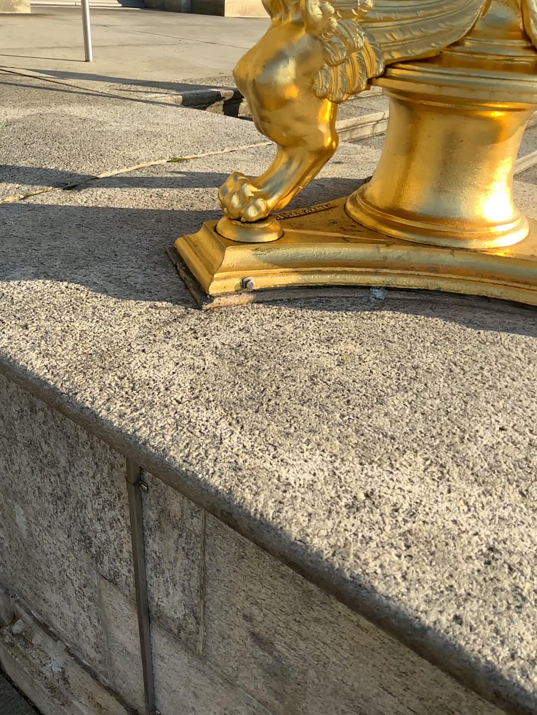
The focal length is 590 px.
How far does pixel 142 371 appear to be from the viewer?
0.73 metres

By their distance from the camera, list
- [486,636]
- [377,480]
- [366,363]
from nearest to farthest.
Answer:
[486,636]
[377,480]
[366,363]

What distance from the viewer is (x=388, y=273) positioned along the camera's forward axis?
0.93m

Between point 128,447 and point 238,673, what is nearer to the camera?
point 128,447

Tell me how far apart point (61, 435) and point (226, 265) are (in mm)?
413

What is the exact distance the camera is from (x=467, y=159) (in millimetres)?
917

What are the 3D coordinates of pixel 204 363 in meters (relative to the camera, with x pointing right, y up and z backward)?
(-0.08, -0.02, -0.75)

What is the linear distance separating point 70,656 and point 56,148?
4.14ft

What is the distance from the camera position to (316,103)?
0.82m

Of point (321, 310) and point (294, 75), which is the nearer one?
point (294, 75)

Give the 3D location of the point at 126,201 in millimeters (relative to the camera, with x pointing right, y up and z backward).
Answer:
(-293, 308, -1229)

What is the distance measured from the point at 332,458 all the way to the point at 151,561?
511mm

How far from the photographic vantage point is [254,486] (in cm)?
58

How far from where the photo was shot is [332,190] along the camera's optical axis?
4.78ft

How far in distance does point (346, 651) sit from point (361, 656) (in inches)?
0.8

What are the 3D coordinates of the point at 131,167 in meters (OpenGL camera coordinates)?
(-0.33, 0.44, -1.43)

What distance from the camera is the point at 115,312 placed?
0.84 meters

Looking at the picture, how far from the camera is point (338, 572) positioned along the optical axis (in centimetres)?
51

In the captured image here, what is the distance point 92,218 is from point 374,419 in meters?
0.74

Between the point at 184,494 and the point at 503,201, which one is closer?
the point at 184,494

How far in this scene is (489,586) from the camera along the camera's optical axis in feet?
1.62

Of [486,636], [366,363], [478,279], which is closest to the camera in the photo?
[486,636]

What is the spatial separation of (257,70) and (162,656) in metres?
1.02
